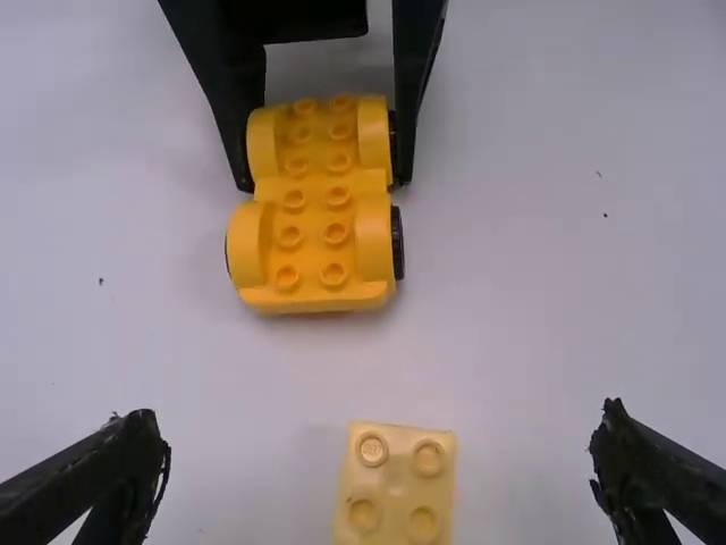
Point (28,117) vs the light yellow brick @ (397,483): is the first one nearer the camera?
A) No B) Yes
A
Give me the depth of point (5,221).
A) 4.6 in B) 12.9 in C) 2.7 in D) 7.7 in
D
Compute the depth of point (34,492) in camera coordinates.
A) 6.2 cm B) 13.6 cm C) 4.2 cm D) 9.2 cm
A
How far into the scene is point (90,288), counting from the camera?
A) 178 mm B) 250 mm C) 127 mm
A
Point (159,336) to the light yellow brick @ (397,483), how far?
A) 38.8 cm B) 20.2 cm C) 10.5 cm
C
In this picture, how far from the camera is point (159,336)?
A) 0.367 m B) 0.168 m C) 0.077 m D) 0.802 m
B
